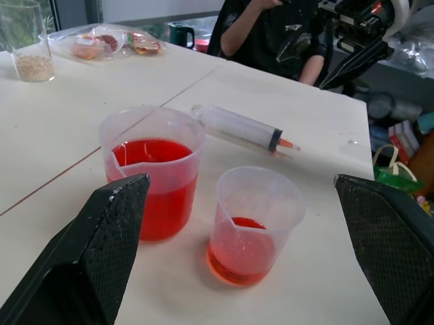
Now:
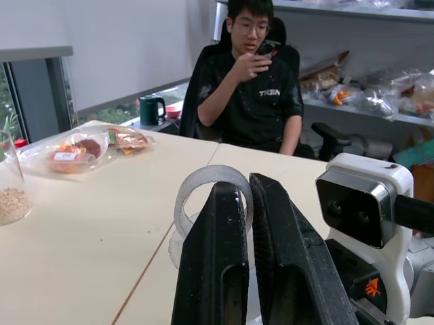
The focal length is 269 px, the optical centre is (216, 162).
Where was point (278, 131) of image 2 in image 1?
[296, 69]
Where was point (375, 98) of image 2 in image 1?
[412, 51]
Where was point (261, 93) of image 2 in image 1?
[287, 27]
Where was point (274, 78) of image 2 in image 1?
[303, 12]
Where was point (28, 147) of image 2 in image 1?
[56, 33]
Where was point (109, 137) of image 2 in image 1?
[127, 37]
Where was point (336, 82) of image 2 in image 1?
hidden
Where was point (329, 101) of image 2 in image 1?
hidden
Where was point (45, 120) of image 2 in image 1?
hidden
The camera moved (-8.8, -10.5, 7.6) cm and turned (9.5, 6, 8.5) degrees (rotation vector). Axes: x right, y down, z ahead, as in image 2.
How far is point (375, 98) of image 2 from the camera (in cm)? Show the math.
In image 1: (412, 51)
Lens distortion: small
Without the rotation = (412, 51) rotated by (-9.5, -6, -8.5) degrees = (350, 83)
Shift in x = 350 - 375 = -25 px
Pixels from centre = 350 - 216 = 134 px
Depth = (focal length * move right - pixels from centre * move ahead) / shift = (269 * (-8.8) - 134 * 7.6) / (-25) = (-2367.2 - 1018.4) / (-25) = -3385.6 / (-25) = 135.4 cm
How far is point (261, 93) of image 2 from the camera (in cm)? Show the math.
In image 1: (287, 27)
Lens distortion: small
Without the rotation = (287, 27) rotated by (-9.5, -6, -8.5) degrees = (238, 75)
Shift in x = 238 - 261 = -23 px
Pixels from centre = 238 - 216 = 22 px
Depth = (focal length * move right - pixels from centre * move ahead) / shift = (269 * (-8.8) - 22 * 7.6) / (-23) = (-2367.2 - 167.2) / (-23) = -2534.4 / (-23) = 110.2 cm
